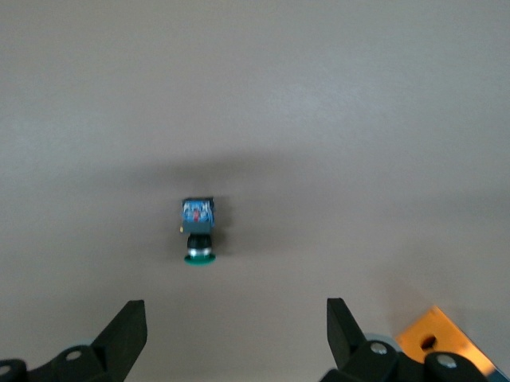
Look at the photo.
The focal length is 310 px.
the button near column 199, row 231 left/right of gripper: left
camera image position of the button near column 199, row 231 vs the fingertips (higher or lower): higher
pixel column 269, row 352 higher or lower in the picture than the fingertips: lower
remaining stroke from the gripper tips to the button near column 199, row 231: 18.9 cm
